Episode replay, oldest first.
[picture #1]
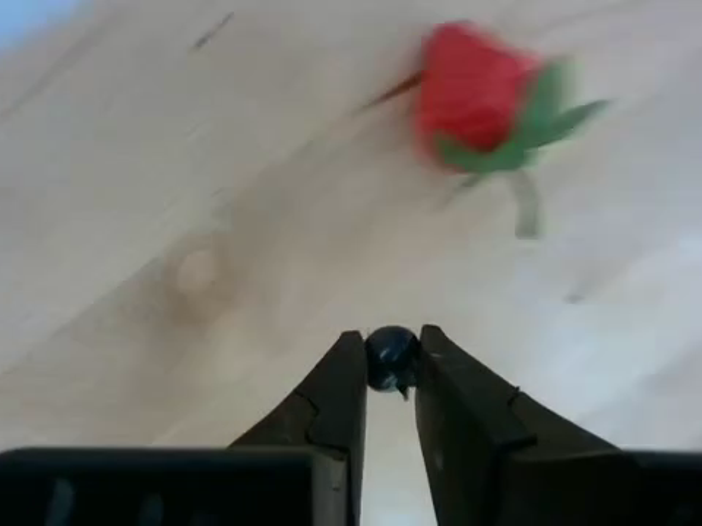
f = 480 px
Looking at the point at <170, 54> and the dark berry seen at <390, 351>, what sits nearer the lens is the dark berry seen at <390, 351>.
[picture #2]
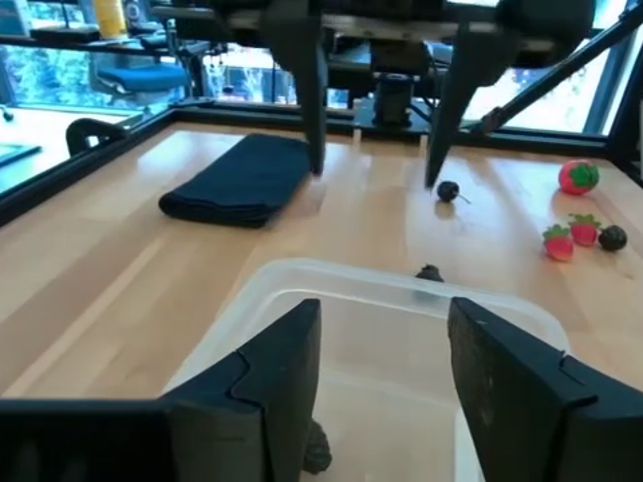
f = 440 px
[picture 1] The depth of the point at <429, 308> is 158 mm.
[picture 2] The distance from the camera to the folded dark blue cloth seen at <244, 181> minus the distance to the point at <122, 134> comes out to -112 mm.
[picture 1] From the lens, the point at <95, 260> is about 130 mm away.
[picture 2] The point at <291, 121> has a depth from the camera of 747 mm.
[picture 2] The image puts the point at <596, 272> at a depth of 401 mm.
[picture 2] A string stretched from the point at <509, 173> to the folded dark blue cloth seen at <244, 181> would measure 384 mm.
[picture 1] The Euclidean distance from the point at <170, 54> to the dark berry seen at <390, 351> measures 88 mm.
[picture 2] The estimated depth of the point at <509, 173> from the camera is 623 mm.
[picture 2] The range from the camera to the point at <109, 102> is 3006 mm.
